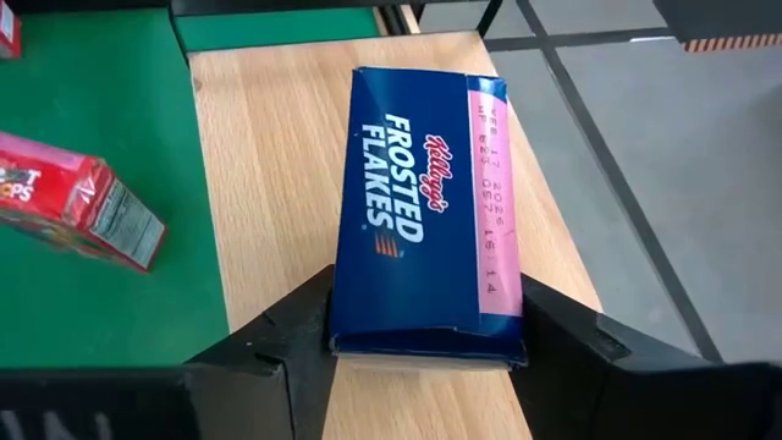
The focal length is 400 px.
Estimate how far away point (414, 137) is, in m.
0.092
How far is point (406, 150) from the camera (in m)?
0.091
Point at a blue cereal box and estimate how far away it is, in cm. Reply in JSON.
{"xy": [427, 209], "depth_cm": 8.6}
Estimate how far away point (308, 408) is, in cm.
7.3
